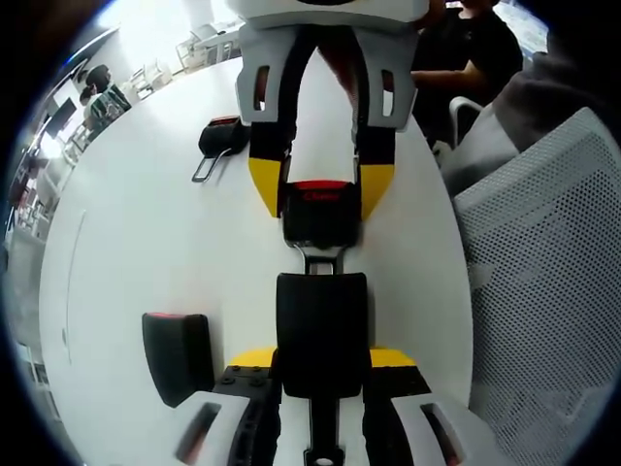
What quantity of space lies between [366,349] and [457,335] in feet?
0.270

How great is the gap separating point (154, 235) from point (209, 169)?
0.270ft

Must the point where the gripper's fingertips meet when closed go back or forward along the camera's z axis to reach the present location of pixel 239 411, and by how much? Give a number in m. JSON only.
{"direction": "back", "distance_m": 0.071}

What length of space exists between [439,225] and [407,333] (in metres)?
0.087

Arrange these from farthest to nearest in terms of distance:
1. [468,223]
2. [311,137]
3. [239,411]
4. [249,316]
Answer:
[311,137], [468,223], [249,316], [239,411]

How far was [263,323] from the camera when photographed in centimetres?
12.5

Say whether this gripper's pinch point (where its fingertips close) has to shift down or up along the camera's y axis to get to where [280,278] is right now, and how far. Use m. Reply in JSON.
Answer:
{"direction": "up", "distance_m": 0.042}

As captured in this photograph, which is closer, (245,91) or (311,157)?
(245,91)

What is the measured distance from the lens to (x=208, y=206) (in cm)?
15.4

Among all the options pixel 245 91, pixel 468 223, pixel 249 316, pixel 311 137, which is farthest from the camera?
pixel 311 137

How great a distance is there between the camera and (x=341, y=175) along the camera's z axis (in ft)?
0.526

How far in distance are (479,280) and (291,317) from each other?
15.8cm

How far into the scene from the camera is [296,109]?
0.102 m

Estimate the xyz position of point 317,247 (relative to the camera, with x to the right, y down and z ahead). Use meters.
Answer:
(-0.001, 0.000, 0.132)

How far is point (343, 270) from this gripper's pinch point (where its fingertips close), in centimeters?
4.8

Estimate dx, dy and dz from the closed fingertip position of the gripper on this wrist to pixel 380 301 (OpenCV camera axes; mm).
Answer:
(37, -22, 13)

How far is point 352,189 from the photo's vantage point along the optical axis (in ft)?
0.421

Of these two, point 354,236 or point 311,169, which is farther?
point 311,169

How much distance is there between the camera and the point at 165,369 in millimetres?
87

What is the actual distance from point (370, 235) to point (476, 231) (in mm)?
102

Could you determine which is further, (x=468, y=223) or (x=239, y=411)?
(x=468, y=223)

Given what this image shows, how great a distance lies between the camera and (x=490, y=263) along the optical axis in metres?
0.129

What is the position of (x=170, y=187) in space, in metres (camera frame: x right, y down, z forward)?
(-0.153, -0.060, 0.163)

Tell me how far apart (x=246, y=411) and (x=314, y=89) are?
302mm

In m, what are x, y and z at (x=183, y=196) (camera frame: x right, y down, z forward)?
(-0.128, -0.047, 0.158)

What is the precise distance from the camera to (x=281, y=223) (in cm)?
14.7

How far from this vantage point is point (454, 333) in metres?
0.118
